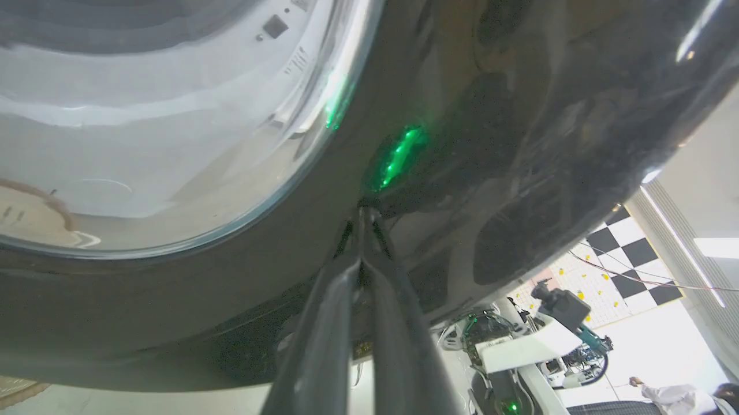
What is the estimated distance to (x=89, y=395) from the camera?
0.375m
